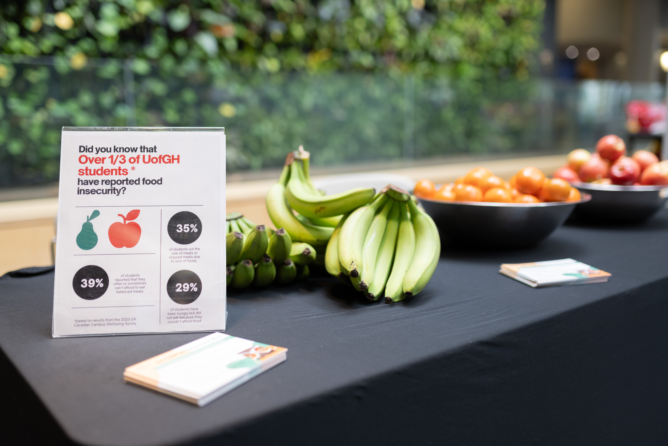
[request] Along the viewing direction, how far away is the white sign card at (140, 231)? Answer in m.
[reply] I'd estimate 1.007 m.
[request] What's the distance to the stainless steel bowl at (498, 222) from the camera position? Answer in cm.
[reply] It's roughly 134.0 cm from the lens.
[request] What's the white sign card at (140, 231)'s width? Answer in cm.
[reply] It's about 23.3 cm across.
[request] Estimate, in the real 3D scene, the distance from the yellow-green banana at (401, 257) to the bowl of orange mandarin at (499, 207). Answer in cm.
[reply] Close to 27.5 cm.
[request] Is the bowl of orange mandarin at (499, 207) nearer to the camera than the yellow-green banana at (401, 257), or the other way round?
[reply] The yellow-green banana, by the look of it.
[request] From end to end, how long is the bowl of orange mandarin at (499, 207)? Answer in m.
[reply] 0.316 m, roughly.
